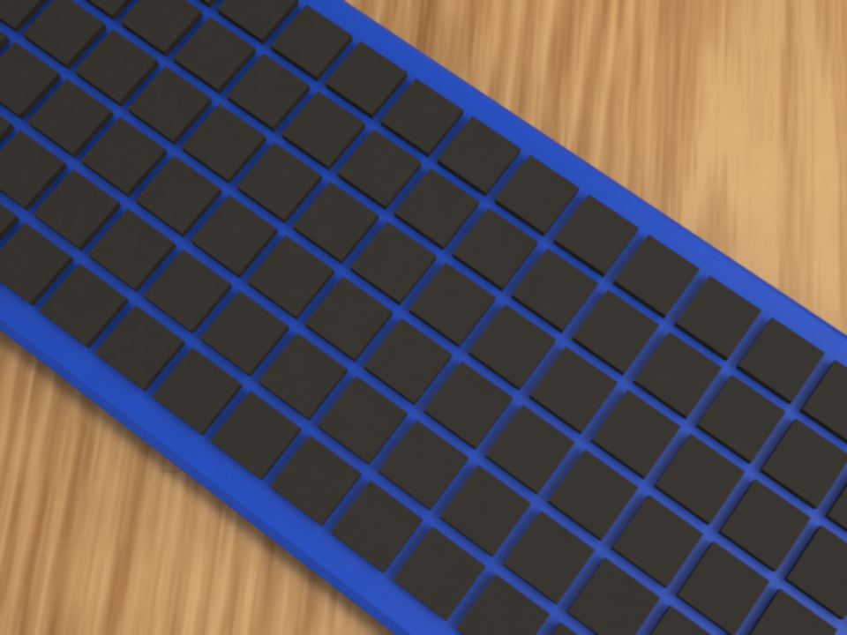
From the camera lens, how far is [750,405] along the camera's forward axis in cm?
31.4

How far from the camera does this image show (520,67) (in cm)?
36.0

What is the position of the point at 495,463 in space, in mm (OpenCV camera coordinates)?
(18, 36, 311)

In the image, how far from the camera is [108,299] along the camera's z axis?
321 millimetres

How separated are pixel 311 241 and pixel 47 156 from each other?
0.075 meters

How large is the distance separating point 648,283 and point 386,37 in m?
0.100

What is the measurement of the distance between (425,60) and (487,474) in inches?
4.60

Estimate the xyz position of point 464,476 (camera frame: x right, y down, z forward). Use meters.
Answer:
(0.010, 0.040, 0.311)

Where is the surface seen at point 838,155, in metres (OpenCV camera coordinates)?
(0.117, -0.046, 0.352)

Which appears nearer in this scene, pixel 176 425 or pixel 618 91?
pixel 176 425

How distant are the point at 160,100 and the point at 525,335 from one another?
4.64 inches

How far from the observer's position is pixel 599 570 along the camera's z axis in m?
0.302

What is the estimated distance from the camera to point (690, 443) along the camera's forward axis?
31.1 cm

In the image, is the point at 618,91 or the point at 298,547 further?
the point at 618,91

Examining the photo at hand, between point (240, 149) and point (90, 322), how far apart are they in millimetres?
60

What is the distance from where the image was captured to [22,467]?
326 millimetres

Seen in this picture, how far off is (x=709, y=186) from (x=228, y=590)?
0.170 meters

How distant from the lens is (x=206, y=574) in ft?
1.042

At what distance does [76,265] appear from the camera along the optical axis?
0.327 meters

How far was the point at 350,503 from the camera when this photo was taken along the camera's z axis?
309 millimetres
